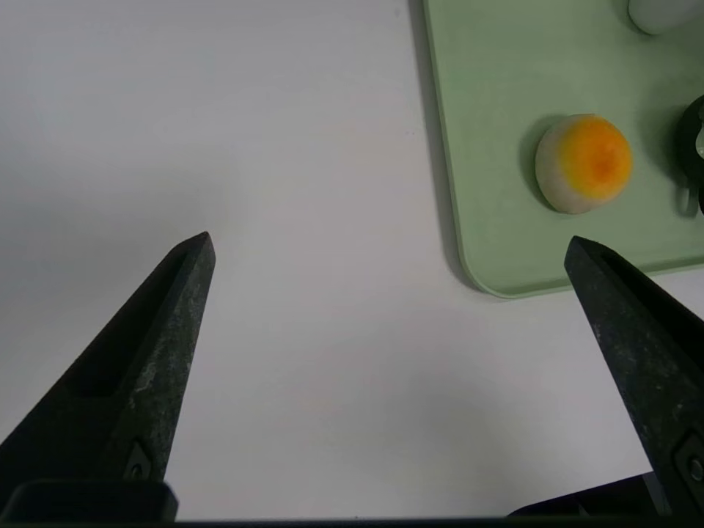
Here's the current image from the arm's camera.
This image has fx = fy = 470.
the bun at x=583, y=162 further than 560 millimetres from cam No
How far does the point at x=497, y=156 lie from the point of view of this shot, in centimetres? 32.1
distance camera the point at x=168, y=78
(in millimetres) 282
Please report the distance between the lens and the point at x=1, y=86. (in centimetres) 26.4
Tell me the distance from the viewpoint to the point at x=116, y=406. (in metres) 0.073
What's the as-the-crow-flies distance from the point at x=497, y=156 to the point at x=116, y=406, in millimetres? 298
